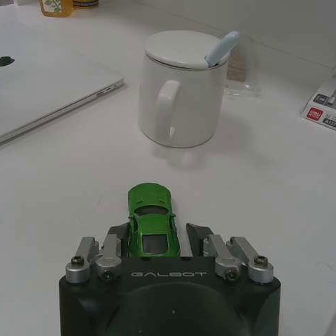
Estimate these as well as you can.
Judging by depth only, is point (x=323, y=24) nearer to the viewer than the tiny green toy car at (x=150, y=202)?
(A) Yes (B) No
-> (B)
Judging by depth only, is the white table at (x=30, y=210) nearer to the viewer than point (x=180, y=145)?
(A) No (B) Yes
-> (B)
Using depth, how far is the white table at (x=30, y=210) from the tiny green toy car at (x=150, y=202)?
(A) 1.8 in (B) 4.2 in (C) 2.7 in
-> (B)
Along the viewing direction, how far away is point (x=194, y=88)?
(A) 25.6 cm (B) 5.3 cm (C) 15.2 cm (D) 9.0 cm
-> (A)
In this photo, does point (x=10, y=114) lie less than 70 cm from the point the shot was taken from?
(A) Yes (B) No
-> (A)
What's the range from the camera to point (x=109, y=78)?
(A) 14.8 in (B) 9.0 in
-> (A)
